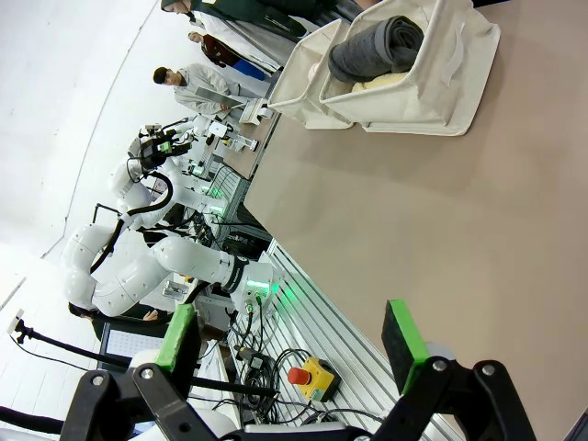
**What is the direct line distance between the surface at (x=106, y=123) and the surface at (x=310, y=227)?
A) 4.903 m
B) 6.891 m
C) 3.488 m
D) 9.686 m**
A

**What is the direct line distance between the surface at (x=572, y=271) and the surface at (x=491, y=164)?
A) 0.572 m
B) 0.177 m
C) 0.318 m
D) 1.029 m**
B

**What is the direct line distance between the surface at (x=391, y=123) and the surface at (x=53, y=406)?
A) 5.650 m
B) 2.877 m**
B

